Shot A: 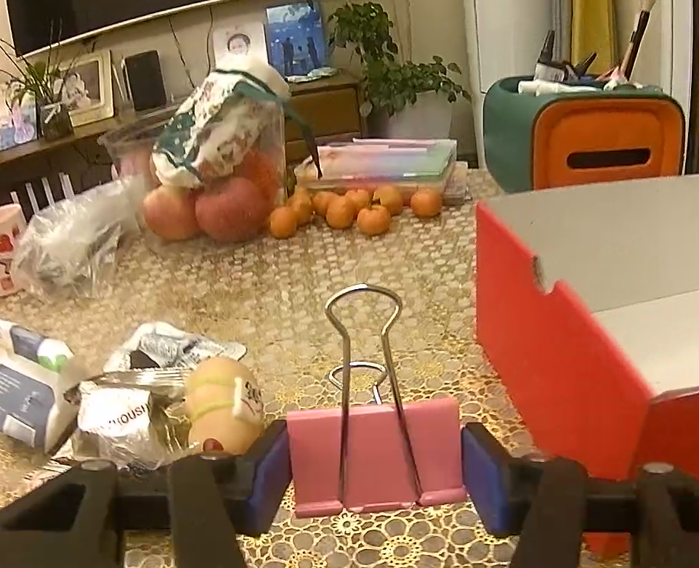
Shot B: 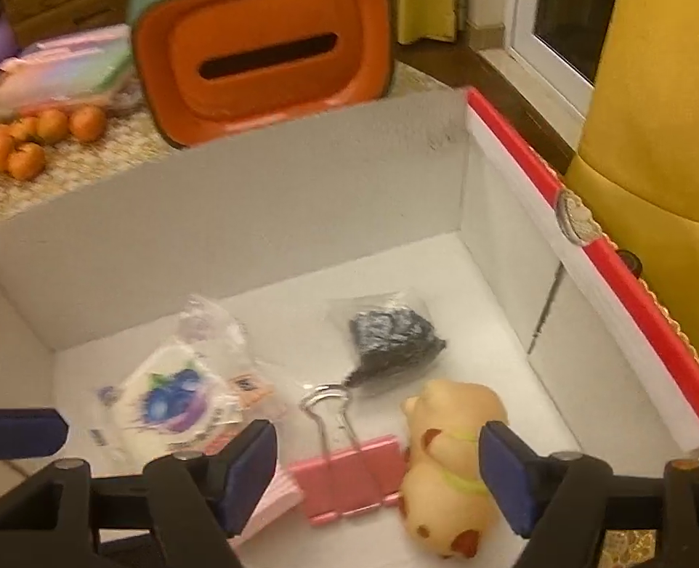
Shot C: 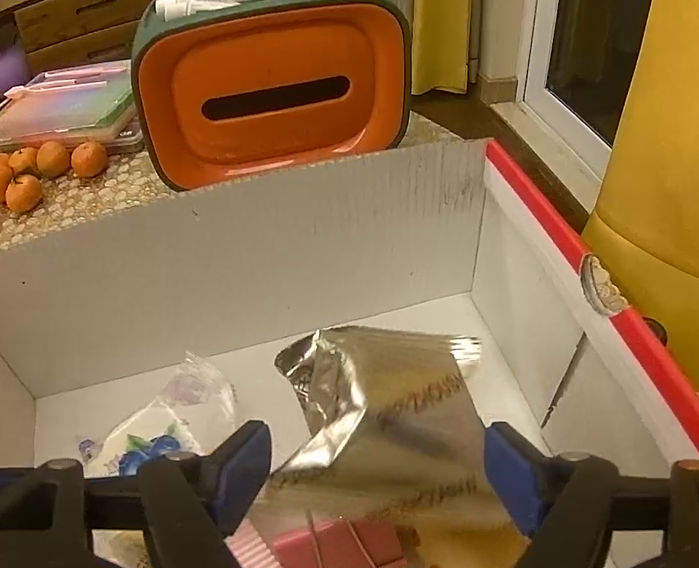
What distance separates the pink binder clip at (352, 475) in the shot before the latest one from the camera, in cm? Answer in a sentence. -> From the look of it, the pink binder clip at (352, 475) in the shot before the latest one is 23.0 centimetres from the camera.
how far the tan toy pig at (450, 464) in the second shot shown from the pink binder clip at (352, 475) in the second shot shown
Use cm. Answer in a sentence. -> The Euclidean distance from the tan toy pig at (450, 464) in the second shot shown to the pink binder clip at (352, 475) in the second shot shown measures 4.9 centimetres.
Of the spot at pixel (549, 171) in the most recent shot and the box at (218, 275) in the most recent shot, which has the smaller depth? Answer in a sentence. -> Between the spot at pixel (549, 171) in the most recent shot and the box at (218, 275) in the most recent shot, the one more in the foreground is the box at (218, 275) in the most recent shot.
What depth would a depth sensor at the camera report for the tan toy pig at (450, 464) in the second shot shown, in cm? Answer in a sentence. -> The distance from the camera to the tan toy pig at (450, 464) in the second shot shown comes out to 20.4 centimetres.
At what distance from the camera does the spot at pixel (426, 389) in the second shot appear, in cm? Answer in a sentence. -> The picture puts the spot at pixel (426, 389) in the second shot at a depth of 22.5 centimetres.
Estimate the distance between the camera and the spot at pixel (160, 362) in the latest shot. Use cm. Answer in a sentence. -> From where the picture was taken, the spot at pixel (160, 362) in the latest shot is about 28.9 centimetres away.
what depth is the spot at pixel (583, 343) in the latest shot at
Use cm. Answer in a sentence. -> The spot at pixel (583, 343) in the latest shot lies at roughly 20.1 centimetres from the camera.
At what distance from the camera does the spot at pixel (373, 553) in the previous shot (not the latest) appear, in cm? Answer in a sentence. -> The camera is separated from the spot at pixel (373, 553) in the previous shot (not the latest) by 22.5 centimetres.
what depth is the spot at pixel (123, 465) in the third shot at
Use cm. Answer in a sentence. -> Looking through the camera, the spot at pixel (123, 465) in the third shot is about 20.5 centimetres away.
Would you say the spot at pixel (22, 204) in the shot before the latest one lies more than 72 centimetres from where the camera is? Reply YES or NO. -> NO
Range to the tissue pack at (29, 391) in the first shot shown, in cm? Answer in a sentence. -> Relative to the camera, the tissue pack at (29, 391) in the first shot shown sits at a depth of 33.7 centimetres.
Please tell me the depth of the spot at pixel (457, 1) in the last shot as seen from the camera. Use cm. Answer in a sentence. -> In camera coordinates, the spot at pixel (457, 1) in the last shot has a depth of 128.8 centimetres.
